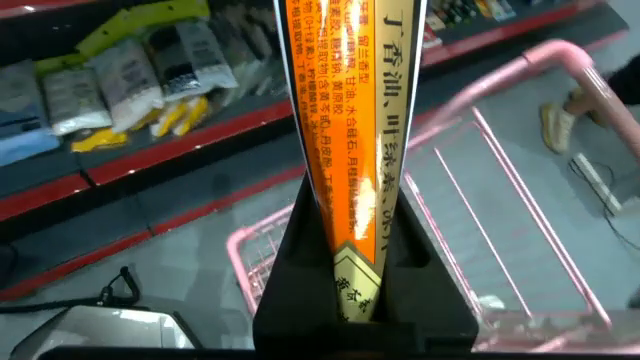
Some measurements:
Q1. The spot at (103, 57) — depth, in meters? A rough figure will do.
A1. 0.72 m.

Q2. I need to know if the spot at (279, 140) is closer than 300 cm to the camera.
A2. Yes.

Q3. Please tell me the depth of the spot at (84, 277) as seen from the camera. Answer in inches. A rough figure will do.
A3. 42 in.

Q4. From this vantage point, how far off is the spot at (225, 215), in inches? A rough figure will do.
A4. 47 in.

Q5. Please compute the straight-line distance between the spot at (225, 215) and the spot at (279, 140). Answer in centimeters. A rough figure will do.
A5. 34 cm.

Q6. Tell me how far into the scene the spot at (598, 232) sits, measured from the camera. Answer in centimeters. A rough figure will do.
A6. 146 cm.

